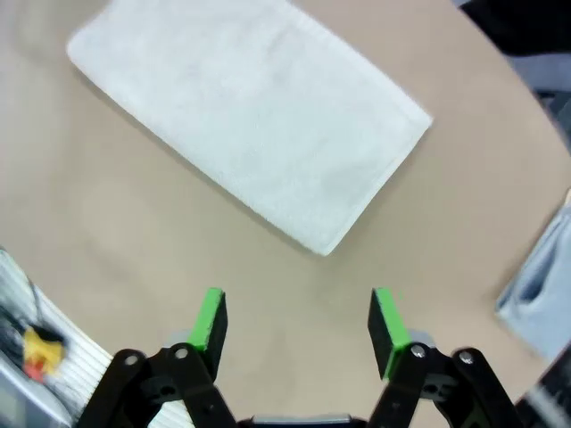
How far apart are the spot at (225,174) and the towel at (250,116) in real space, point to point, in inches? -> 2.4 inches
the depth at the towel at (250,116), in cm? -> 29.5 centimeters
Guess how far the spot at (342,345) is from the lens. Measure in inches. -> 13.7 inches
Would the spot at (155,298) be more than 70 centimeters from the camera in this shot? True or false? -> false
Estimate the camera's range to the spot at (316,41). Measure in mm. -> 278 millimeters
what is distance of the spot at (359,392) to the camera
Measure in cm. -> 36.3 centimeters
